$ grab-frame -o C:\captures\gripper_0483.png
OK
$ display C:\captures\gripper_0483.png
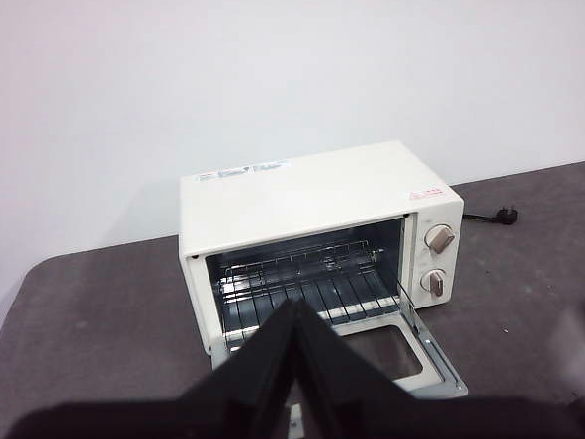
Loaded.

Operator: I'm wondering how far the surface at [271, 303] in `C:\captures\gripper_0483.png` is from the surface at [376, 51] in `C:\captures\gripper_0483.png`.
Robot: ~0.490 meters
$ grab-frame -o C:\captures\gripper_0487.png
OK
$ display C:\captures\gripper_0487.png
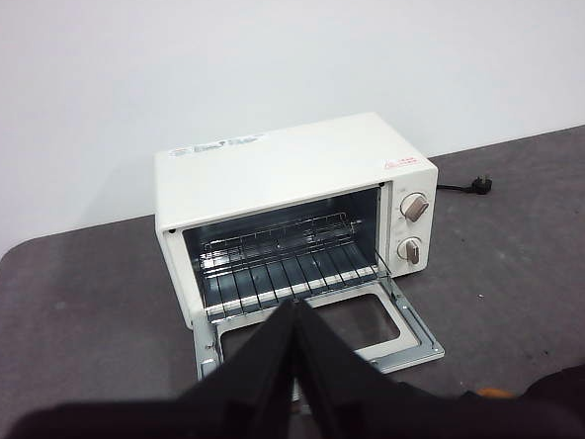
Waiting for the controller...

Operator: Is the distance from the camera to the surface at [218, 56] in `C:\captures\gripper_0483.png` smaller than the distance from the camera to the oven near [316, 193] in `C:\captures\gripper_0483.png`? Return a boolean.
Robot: False
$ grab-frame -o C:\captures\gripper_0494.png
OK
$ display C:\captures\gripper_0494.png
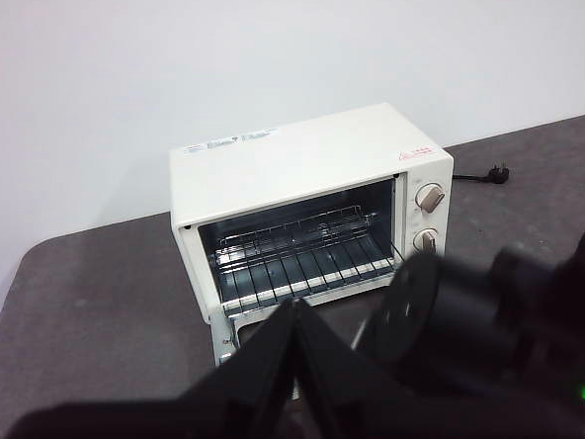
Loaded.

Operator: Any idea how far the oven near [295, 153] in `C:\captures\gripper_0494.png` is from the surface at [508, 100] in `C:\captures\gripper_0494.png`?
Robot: ~0.608 meters
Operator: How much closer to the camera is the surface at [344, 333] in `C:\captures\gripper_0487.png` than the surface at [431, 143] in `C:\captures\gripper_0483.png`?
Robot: 0.317 meters
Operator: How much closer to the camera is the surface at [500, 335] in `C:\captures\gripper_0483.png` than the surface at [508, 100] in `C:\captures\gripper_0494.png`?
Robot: 0.339 meters
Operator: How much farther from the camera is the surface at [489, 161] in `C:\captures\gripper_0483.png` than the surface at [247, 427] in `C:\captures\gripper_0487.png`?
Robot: 0.928 meters
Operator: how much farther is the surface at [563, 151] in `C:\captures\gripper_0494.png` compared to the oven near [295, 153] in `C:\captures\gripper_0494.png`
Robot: ~0.303 meters
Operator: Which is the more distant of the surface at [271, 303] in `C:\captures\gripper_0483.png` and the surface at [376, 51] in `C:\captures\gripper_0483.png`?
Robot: The surface at [376, 51] in `C:\captures\gripper_0483.png`
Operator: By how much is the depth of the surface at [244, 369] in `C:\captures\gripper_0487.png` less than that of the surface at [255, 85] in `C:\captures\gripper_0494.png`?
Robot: 0.748 meters
